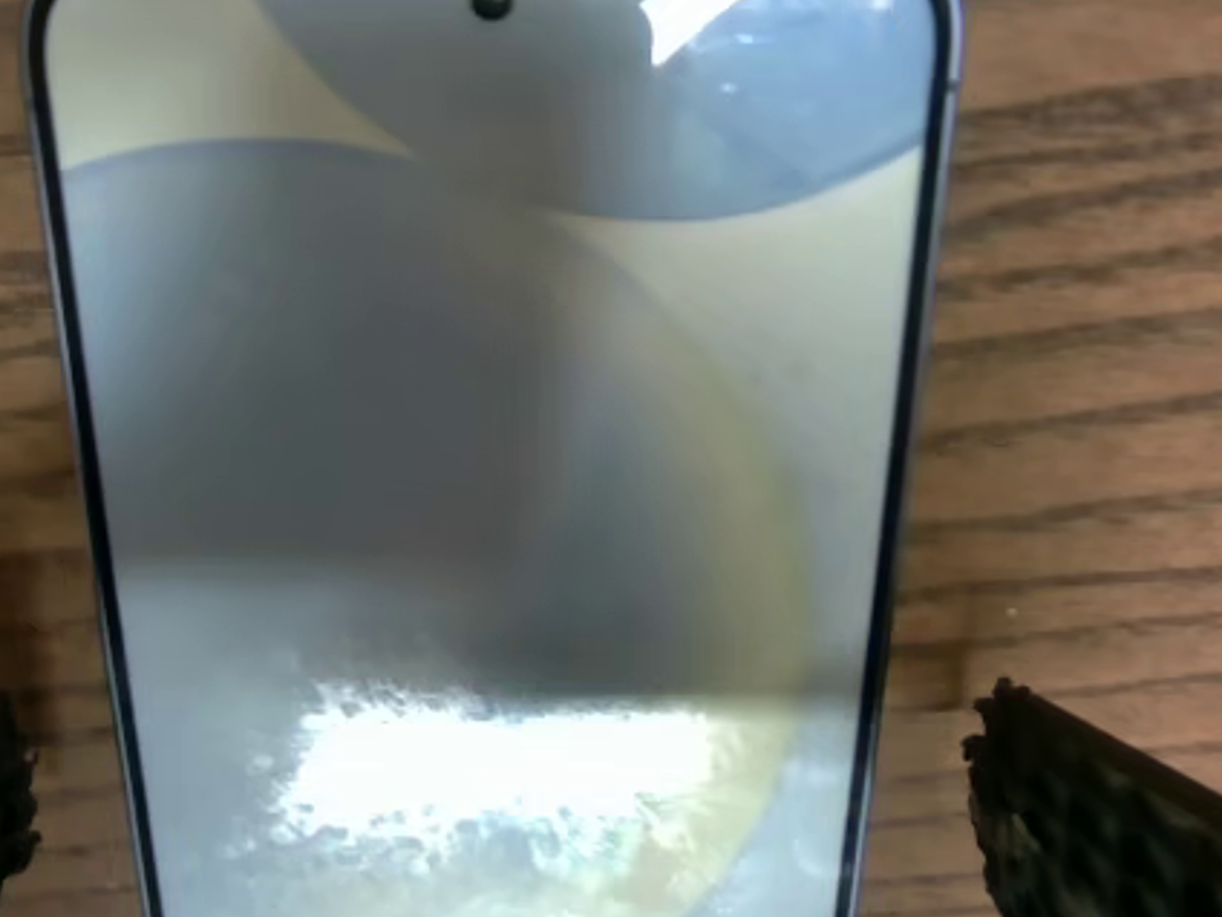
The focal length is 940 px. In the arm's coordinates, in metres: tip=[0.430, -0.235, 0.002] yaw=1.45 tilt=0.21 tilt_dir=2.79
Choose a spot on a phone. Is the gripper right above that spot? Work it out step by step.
Phone: pixel (491, 180)
Where the gripper would land: (467, 722)
Gap right in the image ≈ 0.001 m
Gap up in the image ≈ 0.056 m
Image right, in the arm's axes = (cos(yaw), sin(yaw)) = (cos(1.45), sin(1.45)) = (0.121, 0.993)
Image up, in the arm's axes = (-sin(yaw), cos(yaw)) = (-0.993, 0.121)
Move = gap right × image right + gap up × image up = 0.001 × (0.121, 0.993) + 0.056 × (-0.993, 0.121) = (-0.055, 0.008) m
Target = tip + move = (0.430, -0.235) + (-0.055, 0.008) = (0.375, -0.227) m
Distance to move = √((-0.055)² + 0.008²) = 0.056 m
Lined up (within 0.02 m)? 0.056 ≥ 0.02, so no
